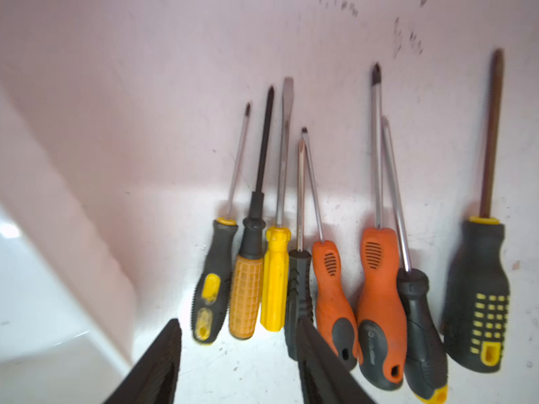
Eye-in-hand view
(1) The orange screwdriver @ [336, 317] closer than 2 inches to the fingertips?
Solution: No
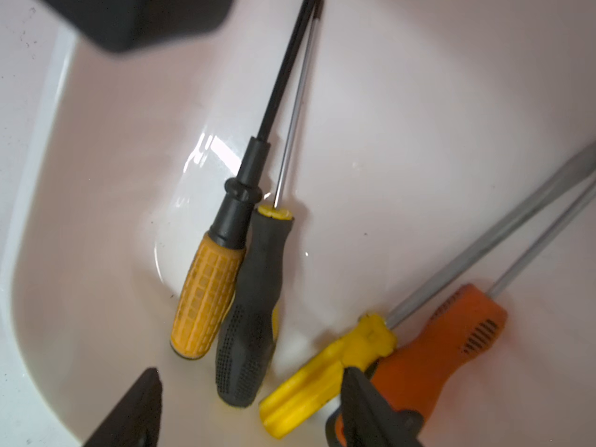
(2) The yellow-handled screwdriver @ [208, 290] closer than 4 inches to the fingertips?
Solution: Yes
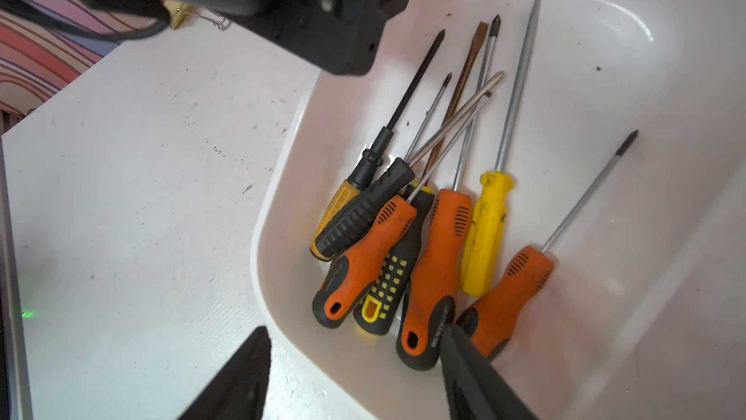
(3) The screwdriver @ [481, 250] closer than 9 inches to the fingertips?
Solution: Yes
